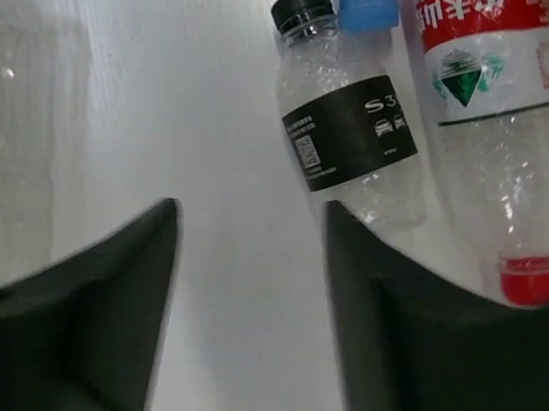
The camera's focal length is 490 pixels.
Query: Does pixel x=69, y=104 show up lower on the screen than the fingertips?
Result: No
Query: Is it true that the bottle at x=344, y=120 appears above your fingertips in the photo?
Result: Yes
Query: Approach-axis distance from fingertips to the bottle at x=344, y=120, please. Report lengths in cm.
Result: Approx. 7.6 cm
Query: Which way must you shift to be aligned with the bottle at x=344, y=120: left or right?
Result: Right
